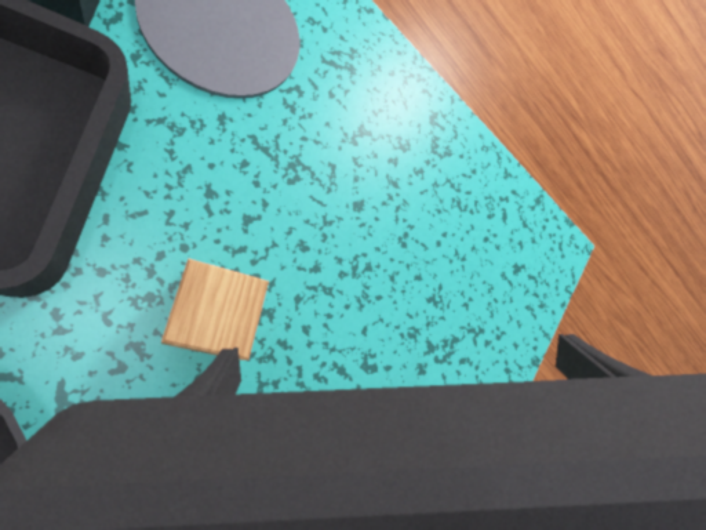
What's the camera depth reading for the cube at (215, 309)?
193 mm

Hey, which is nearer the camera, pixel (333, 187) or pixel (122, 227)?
pixel (122, 227)

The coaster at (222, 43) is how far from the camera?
257 mm

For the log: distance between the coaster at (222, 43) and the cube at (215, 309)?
170 mm

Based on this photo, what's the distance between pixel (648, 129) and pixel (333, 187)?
379 mm

